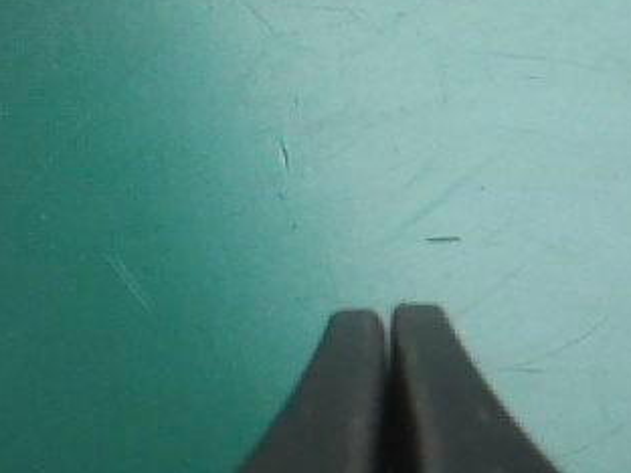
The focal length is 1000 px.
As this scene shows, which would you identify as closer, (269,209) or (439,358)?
(439,358)

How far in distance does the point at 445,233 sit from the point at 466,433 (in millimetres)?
184

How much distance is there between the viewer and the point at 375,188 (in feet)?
0.90

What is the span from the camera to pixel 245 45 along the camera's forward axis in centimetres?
28.6

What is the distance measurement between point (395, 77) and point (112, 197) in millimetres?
86

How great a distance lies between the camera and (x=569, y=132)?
0.894ft

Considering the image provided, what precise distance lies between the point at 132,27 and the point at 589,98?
13.3 centimetres

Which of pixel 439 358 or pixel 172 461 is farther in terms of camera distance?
pixel 172 461

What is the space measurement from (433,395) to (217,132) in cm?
19.6

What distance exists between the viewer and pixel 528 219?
269mm

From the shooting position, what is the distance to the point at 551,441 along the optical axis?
25.9cm

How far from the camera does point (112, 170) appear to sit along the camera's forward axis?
0.28 m

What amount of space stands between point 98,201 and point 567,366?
13.4 cm

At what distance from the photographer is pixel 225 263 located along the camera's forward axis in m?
0.28

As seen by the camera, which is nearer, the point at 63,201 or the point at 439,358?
the point at 439,358

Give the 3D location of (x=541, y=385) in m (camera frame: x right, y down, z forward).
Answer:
(0.058, 0.038, 0.261)

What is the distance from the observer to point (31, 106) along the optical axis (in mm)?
289

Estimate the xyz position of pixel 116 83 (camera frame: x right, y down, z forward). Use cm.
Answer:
(-5.7, -4.4, 28.8)

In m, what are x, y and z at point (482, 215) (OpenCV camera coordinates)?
(0.045, -0.006, 0.271)

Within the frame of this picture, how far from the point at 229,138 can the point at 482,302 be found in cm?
8.3

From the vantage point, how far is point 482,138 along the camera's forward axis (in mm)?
275
